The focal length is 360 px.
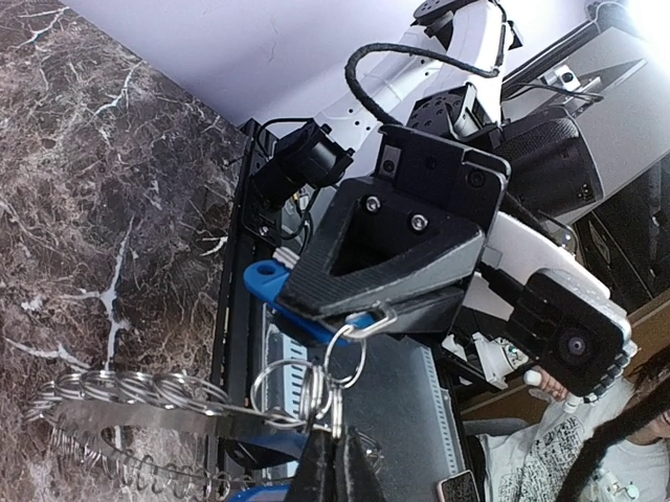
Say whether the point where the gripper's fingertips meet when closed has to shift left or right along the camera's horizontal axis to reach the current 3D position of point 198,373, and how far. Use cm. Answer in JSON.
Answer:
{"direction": "left", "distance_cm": 11.8}

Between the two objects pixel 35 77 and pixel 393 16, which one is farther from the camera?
pixel 393 16

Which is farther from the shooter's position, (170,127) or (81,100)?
(170,127)

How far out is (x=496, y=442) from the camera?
0.80 meters

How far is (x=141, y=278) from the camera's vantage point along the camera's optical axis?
0.30 m

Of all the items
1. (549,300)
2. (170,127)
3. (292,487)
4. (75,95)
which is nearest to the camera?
(292,487)

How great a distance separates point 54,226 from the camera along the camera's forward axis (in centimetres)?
25.1

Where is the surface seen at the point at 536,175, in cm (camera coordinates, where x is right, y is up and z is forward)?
(11.9, 4.4, 17.8)

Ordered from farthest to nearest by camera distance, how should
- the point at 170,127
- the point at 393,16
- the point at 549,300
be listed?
the point at 393,16, the point at 170,127, the point at 549,300

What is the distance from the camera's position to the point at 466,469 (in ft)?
1.88

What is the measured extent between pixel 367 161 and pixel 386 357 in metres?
0.40

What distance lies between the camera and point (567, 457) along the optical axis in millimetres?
610

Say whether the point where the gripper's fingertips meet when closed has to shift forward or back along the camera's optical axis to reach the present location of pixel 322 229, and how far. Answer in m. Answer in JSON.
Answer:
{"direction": "forward", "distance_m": 0.037}

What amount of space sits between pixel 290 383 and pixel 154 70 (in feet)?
1.68

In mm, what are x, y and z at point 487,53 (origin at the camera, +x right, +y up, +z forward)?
(155, 191, 286)

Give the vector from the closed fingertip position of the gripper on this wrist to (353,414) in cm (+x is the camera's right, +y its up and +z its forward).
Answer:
(3.1, -15.1, 33.0)

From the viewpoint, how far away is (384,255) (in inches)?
5.80

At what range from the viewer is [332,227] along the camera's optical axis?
0.13 meters

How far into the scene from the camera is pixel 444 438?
0.57 m

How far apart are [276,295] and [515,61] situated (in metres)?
0.75

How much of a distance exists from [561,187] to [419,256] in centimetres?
12.1

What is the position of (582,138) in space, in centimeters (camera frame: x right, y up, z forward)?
(14.1, 6.3, 15.7)

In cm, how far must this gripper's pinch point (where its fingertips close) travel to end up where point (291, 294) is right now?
4.5

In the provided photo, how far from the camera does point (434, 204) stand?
14.6 centimetres

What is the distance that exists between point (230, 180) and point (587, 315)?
478 millimetres

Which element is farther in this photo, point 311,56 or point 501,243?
point 311,56

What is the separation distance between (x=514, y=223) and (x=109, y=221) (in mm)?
334
